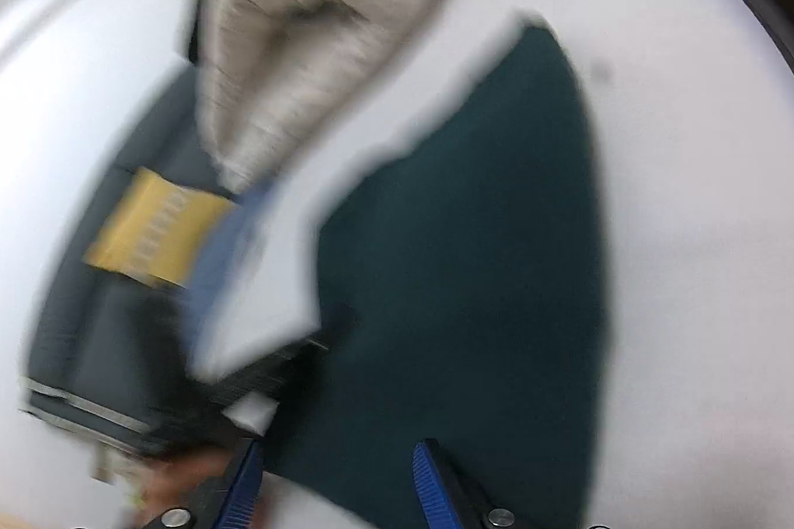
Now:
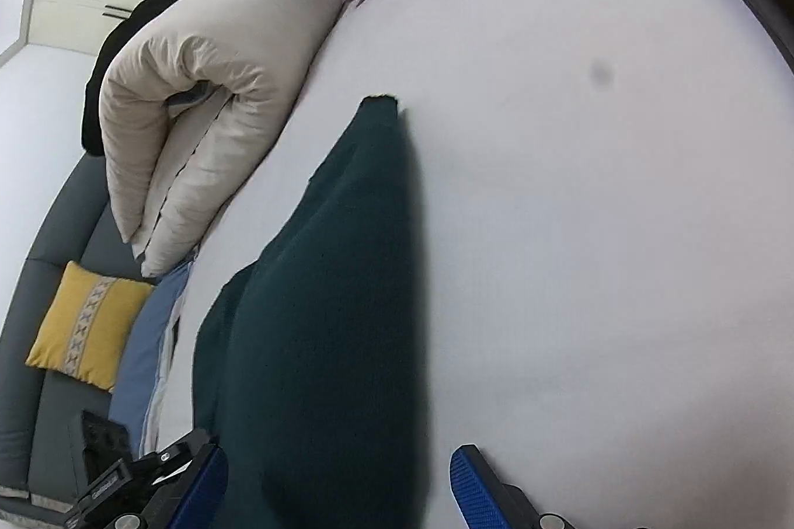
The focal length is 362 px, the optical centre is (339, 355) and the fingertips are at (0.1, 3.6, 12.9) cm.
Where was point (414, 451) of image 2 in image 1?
[599, 310]
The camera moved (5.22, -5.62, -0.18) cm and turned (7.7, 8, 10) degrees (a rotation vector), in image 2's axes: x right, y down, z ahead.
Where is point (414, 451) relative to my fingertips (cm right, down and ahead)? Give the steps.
Same point in image 1: (599, 310)
Lens distortion: too large to triangulate
Depth by eye ≈ 13.6 cm
Right of the camera ≈ 3.0 cm
Down from the camera ≈ 3.7 cm
From the fingertips = (right, down, depth) − fingertips = (3.0, 3.7, 13.6) − (0.1, 3.6, 12.9) = (2.9, 0.1, 0.7) cm
Between the fingers? maybe
